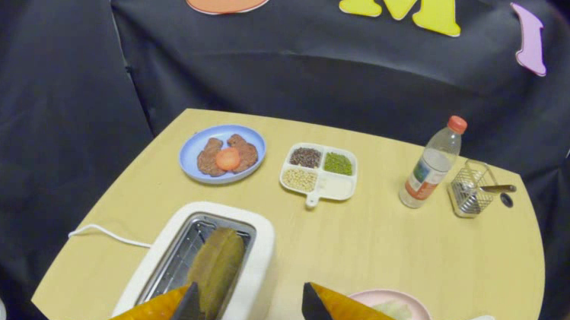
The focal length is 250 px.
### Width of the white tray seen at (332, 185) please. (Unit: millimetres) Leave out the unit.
161

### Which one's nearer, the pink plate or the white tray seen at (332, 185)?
pink plate

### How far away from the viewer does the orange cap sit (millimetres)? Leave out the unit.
284

